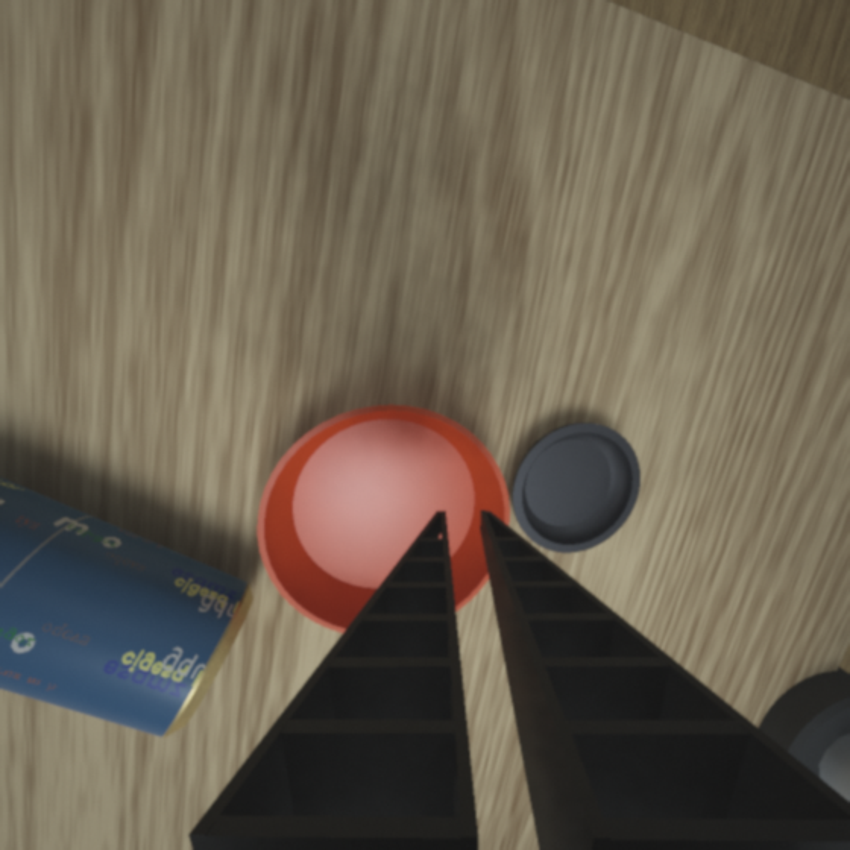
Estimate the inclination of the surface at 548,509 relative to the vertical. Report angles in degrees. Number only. 90
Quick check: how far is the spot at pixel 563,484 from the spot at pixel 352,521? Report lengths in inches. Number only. 4.0
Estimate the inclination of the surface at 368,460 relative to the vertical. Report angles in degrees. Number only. 90
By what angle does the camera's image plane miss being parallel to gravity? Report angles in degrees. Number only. 75
